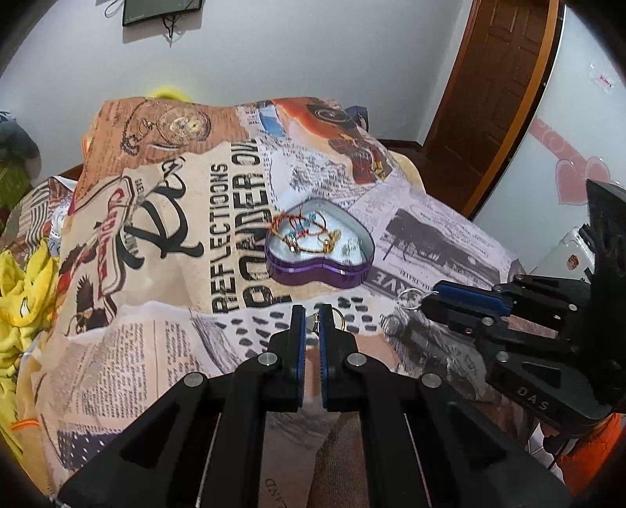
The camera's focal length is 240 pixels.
Pixel column 476, row 155 or pixel column 365, row 315, which one's closer?
1: pixel column 476, row 155
2: pixel column 365, row 315

2: pixel column 365, row 315

Pixel column 288, row 259 or pixel column 223, row 171, which one's closer?
1: pixel column 288, row 259
2: pixel column 223, row 171

1: pixel column 288, row 259

Pixel column 146, row 401 or pixel column 277, row 106, which one's closer?
1: pixel column 146, row 401
2: pixel column 277, row 106

1: pixel column 146, row 401

Range to pixel column 335, row 106?
1: 45.0 inches
2: 26.9 inches

2: 26.9 inches

What is the distance between pixel column 365, row 315 and pixel column 288, row 259, measured point to point?
1: 0.8 inches
2: 3.3 inches
3: 1.6 inches

2: 3.3 inches

how far apart pixel column 277, row 106 and pixel column 335, row 106
1: 7.5 inches
2: 3.9 inches

1: 7.5 inches

